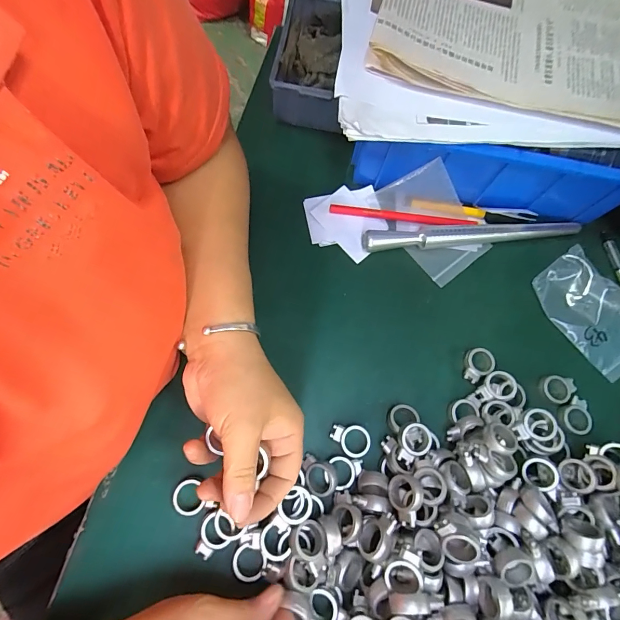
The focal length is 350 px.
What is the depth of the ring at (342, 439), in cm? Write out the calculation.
Edge pixels: (329, 437), (370, 437)
Actual size: about 3.5 cm
Size in pixels = 370 - 329 = 41 px
Distance from the camera = focal length * actual size / size in pixels = 350 * 3.5 / 41 = 29.9 cm
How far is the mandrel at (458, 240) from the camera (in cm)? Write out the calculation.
Edge pixels: (361, 241), (580, 230)
Actual size: about 22.8 cm
Size in pixels = sqrt((580 - 361)^2 + (241 - 230)^2) = 219 px
Distance from the camera = focal length * actual size / size in pixels = 350 * 22.8 / 219 = 36.4 cm
